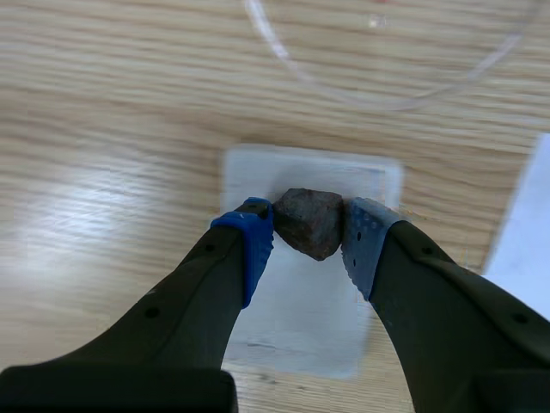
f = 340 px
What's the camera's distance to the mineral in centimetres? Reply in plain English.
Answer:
About 12.9 cm from the camera.
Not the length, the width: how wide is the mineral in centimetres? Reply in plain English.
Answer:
2.8 cm wide.
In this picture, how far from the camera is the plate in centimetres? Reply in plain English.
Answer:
Roughly 14.6 cm from the viewpoint.
